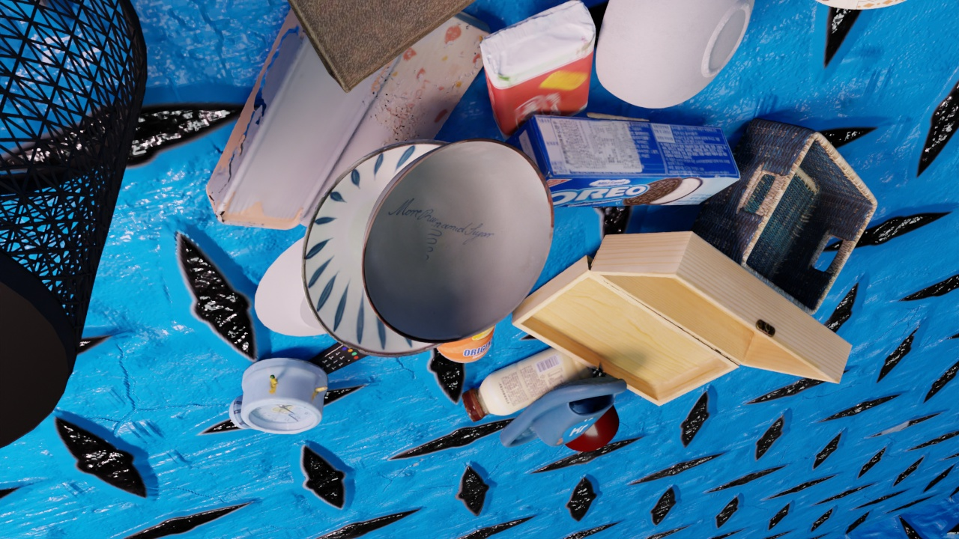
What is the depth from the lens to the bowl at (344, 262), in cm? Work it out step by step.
Edge pixels: (397, 143), (388, 356)
True span across the line of sight ≈ 17.1 cm
Apparent span = √((397 − 388)² + (356 − 143)²) = 213 px
Focal length ≈ 690 px
Distance from the camera = focal length × true span / apparent span = 690 × 17.1 / 213 = 55.4 cm
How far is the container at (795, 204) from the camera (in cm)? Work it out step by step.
Edge pixels: (822, 134), (742, 267)
True span across the line of sight ≈ 15.9 cm
Apparent span = √((822 − 742)² + (267 − 134)²) = 155 px
Distance from the camera = focal length × true span / apparent span = 690 × 15.9 / 155 = 70.8 cm
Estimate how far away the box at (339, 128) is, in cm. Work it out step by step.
Edge pixels: (218, 219), (485, 29)
True span across the line of sight ≈ 24.6 cm
Apparent span = √((485 − 218)² + (219 − 29)²) = 328 px
Distance from the camera = focal length × true span / apparent span = 690 × 24.6 / 328 = 51.8 cm
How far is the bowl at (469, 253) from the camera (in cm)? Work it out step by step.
Edge pixels: (458, 141), (458, 340)
True span across the line of sight ≈ 14.3 cm
Apparent span = 340 − 141 = 199 px
Distance from the camera = focal length × true span / apparent span = 690 × 14.3 / 199 = 49.6 cm
